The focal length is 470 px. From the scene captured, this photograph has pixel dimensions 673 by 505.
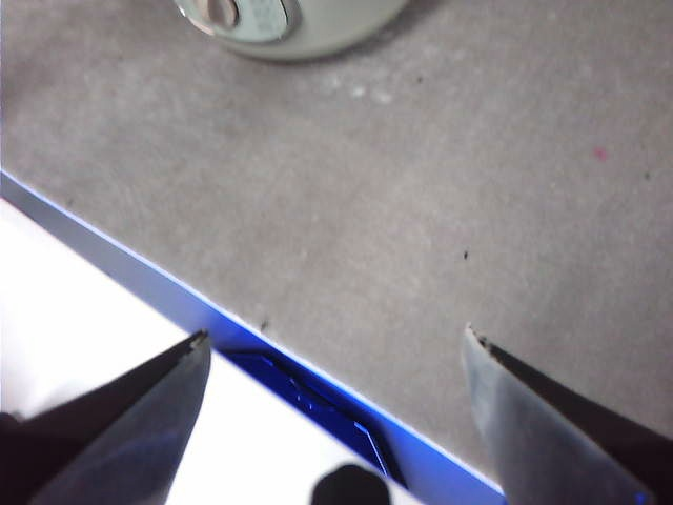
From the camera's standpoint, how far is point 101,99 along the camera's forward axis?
45.7 centimetres

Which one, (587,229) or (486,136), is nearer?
(587,229)

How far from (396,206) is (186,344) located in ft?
0.924

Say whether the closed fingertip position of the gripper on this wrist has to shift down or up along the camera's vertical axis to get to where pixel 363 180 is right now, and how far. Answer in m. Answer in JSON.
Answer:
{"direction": "up", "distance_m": 0.084}

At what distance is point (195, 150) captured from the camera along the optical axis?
423 mm

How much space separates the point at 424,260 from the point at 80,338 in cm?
27.7

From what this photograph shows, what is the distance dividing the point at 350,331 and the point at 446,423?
0.090 m

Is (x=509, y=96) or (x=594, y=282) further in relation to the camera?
(x=509, y=96)

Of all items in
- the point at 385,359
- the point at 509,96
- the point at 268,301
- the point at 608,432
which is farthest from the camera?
the point at 509,96

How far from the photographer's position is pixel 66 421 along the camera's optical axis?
0.079 m

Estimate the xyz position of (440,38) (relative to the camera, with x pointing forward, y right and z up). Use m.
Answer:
(0.427, 0.085, 0.191)

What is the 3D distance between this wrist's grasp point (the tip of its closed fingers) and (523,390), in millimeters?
51

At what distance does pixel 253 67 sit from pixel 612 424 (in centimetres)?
43.4

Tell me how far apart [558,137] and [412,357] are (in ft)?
0.687

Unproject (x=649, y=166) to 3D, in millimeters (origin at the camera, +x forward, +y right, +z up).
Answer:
(358, 229, 63)

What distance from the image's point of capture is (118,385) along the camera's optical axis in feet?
0.305

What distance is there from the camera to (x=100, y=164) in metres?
0.432

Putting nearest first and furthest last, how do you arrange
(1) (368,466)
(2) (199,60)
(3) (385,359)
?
1. (1) (368,466)
2. (3) (385,359)
3. (2) (199,60)

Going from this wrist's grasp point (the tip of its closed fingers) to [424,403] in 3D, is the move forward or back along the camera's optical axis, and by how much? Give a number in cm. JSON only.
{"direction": "forward", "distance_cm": 19.0}

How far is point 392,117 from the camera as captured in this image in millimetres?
407

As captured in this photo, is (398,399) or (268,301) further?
(268,301)

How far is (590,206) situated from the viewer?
35.4cm

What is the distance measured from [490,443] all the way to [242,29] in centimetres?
36.7

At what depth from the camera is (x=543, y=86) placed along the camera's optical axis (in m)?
0.395

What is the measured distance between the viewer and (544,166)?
0.371 meters

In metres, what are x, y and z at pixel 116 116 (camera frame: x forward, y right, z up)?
(0.449, -0.215, 0.127)

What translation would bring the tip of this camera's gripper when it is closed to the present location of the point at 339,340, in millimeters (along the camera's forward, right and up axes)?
(214, -4, -40)
